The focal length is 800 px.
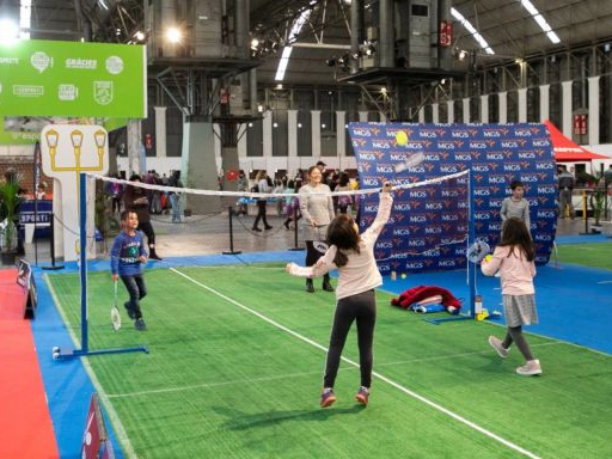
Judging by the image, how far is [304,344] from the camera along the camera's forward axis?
29.5 ft

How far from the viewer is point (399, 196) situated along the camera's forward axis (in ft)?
47.5

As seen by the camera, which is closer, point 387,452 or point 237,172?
point 387,452

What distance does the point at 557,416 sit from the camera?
6.25 metres

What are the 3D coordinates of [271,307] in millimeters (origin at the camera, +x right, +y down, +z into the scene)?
(-488, 1126, 11473)

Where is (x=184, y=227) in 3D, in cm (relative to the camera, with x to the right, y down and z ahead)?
(-406, -6, 2682)

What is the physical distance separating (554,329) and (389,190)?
3.89m

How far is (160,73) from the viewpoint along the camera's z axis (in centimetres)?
3104

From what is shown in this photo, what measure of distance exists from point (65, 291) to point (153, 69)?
1861cm

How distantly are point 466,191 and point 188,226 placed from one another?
1419 centimetres

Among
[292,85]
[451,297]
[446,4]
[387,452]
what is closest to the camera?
[387,452]

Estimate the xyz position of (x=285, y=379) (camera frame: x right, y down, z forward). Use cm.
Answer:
(-20, 141, 750)

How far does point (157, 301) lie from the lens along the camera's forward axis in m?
12.1

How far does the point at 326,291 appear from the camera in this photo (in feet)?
42.6

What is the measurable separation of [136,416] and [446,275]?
938cm

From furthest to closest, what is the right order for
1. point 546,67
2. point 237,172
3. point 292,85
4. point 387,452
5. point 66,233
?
point 292,85, point 546,67, point 237,172, point 66,233, point 387,452

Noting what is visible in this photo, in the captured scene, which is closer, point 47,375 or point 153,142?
point 47,375

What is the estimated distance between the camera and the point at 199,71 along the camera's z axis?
30.1m

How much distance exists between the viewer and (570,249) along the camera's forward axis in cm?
1927

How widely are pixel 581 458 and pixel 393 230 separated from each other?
938 centimetres

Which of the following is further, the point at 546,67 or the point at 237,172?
the point at 546,67

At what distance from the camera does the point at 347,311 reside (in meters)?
6.38

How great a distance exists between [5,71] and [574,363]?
14.0 meters
